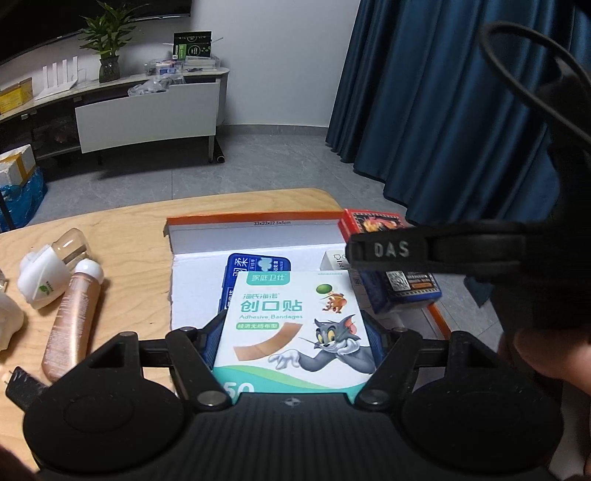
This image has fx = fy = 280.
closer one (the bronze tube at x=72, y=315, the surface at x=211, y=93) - the bronze tube at x=72, y=315
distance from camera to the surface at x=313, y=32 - 117 centimeters
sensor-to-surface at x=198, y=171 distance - 116 centimeters
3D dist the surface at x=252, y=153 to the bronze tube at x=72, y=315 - 131 centimeters
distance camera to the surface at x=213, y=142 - 116 centimeters
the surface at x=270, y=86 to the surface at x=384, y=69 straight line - 66 centimeters
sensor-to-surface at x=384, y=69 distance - 105 centimeters
